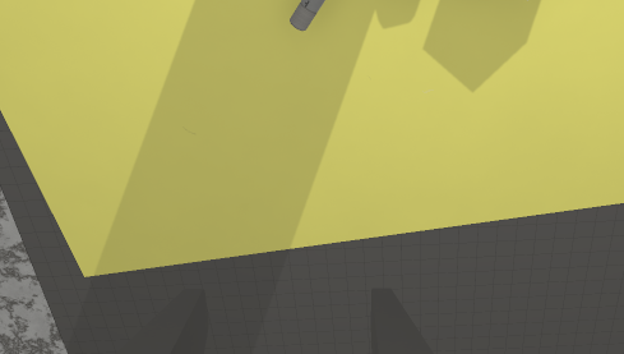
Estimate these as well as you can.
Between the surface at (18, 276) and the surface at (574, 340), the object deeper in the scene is the surface at (18, 276).
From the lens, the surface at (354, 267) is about 47.6 centimeters away.
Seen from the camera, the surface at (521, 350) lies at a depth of 51.5 centimeters.
